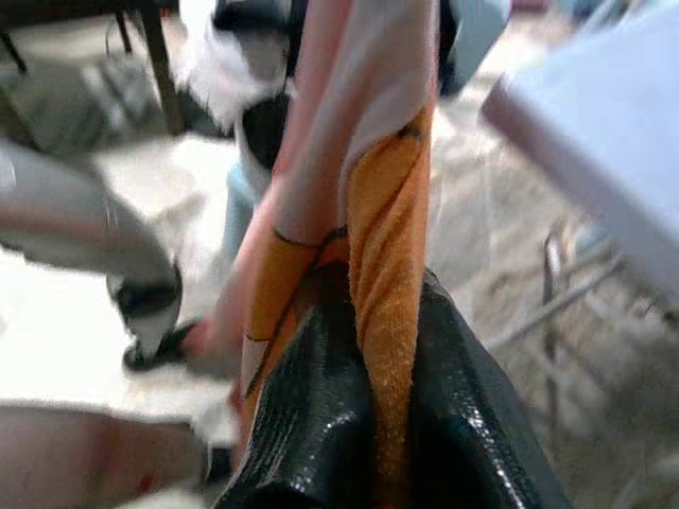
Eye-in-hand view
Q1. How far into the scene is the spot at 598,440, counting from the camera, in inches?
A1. 35.4 inches

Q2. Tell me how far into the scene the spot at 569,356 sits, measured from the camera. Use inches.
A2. 38.7 inches

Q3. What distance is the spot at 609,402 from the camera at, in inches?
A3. 37.1 inches

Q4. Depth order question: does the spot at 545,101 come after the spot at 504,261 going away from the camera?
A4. No

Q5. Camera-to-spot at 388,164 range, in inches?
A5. 2.4 inches

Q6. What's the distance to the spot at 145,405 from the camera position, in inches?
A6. 32.0 inches

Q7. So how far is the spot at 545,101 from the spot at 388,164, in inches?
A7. 12.1 inches

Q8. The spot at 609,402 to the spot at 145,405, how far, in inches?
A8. 38.7 inches

